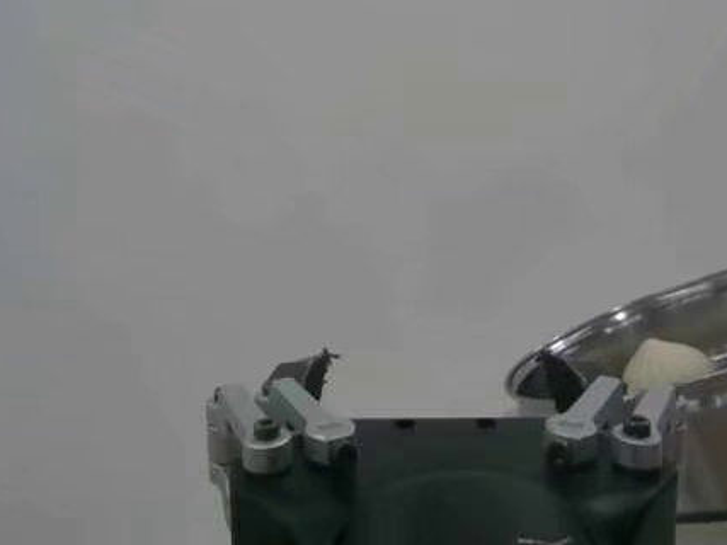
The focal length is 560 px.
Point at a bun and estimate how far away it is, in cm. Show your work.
Position in the image: (663, 367)
Edges: (624, 371), (702, 352)
Apparent size = √((702 - 624)² + (371 - 352)²) = 80 px
Physical size ≈ 6.4 cm
Depth = focal length × physical size / apparent size = 560 × 6.4 / 80 = 44.8 cm
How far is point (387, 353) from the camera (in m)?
0.722
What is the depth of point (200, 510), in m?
0.684
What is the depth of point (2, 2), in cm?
69.4
